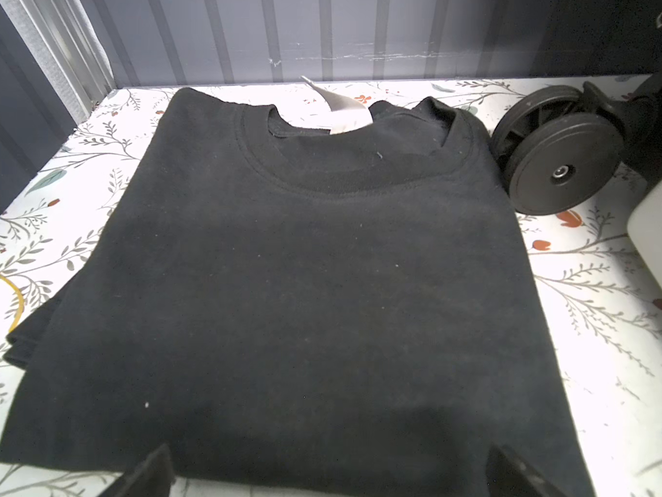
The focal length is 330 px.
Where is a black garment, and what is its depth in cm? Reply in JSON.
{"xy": [296, 322], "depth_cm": 14.5}
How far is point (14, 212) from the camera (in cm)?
23.4
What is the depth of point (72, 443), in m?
0.129
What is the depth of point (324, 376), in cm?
13.2
